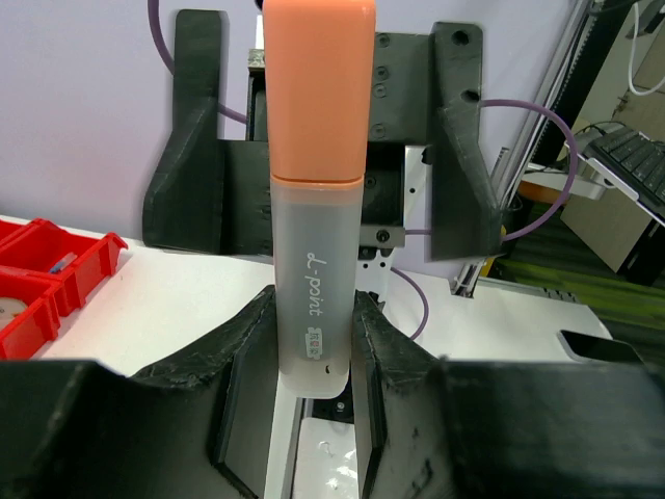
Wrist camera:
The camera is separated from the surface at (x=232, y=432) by 0.08 meters.
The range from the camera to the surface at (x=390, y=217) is 0.19 meters.
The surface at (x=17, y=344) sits 0.49 meters from the camera.
